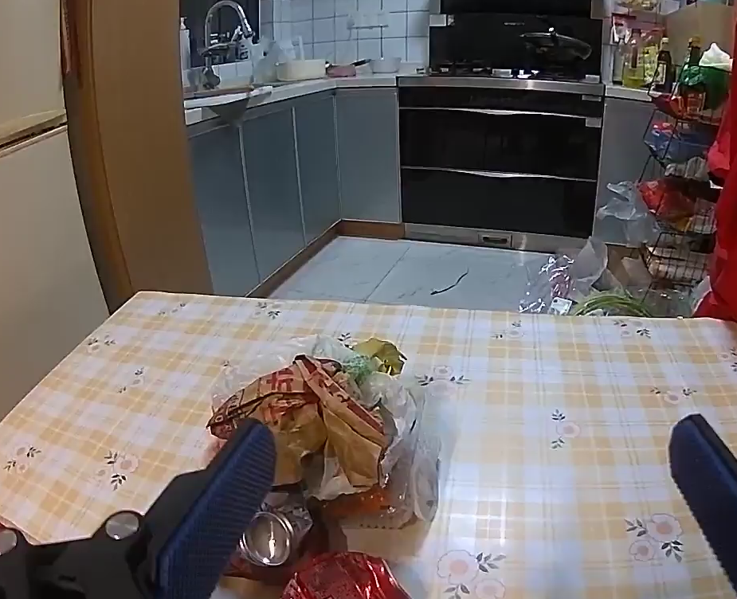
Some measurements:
(1) Is the surface at (429, 37) at less than 340cm from the camera? Return JSON.
Solution: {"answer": true}
(2) If you stretched a string from the surface at (543, 432) straight to the surface at (460, 173), how long would it be in centimetres? Return JSON.
Solution: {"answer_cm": 177}
(3) How far from the camera would you say the surface at (460, 173) is in centimetres? Return JSON.
Solution: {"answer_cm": 214}
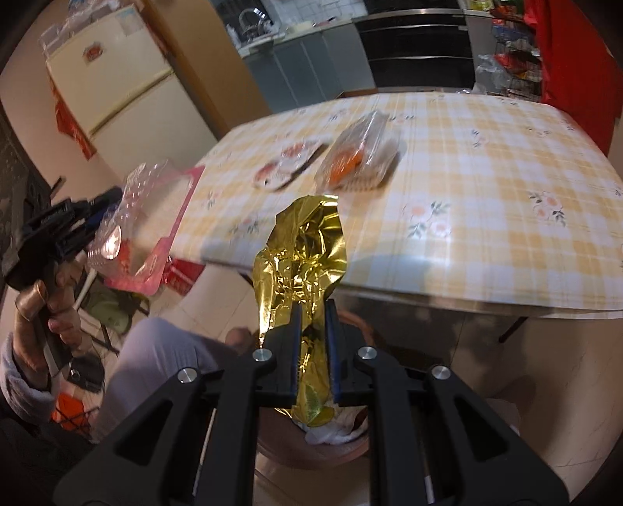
(4) Is the surface at (485, 171) at less than 40cm from the camera? Return JSON.
Solution: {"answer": true}
(5) If you stretched a string from the surface at (416, 177) straight to the surface at (302, 144), how long would it be in centimetres? Return JSON.
Solution: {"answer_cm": 28}
(6) How far from the camera would you say the surface at (247, 84) is in centimetres? Return JSON.
Solution: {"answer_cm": 100}
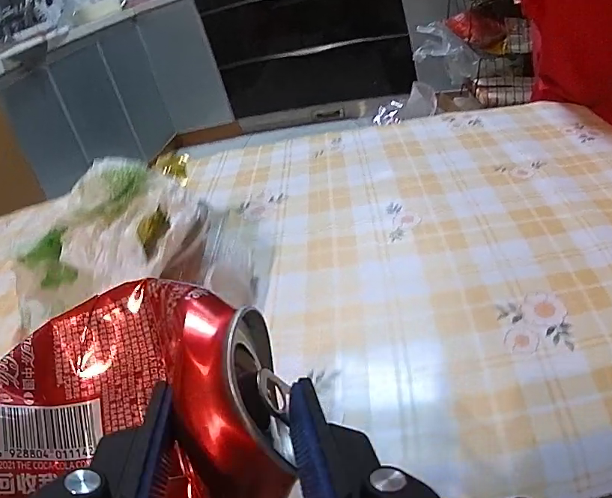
(7) Is the surface at (128, 8) at less than 120cm from the camera? Return JSON.
Solution: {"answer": false}
(8) If you stretched a string from the surface at (219, 395) straight to the surface at (128, 8), how long would it be in centimetres? Return JSON.
Solution: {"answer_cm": 224}
(9) How far from the camera would you say the surface at (512, 355) is in centimetres? Return JSON.
Solution: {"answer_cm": 30}
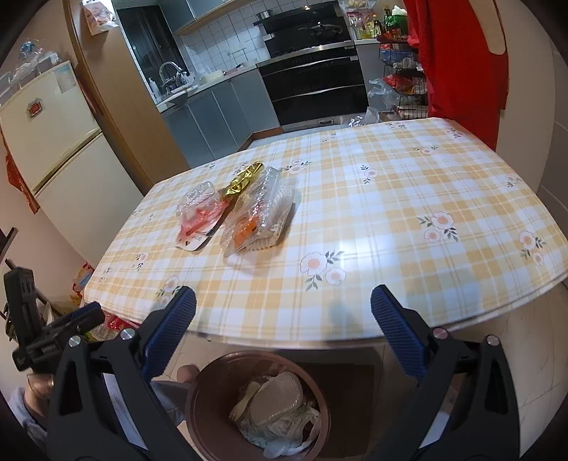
(10) Is the surface at (268, 198) at less than 30cm from the camera? Return JSON.
Solution: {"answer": false}
(11) If you stretched a string from the surface at (236, 258) straight to the surface at (384, 372), how long would it be in centimetres? Return JSON.
Solution: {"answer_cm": 58}
(12) How far from the camera would you say the surface at (338, 73) is in centimetres? Return JSON.
Solution: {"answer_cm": 152}
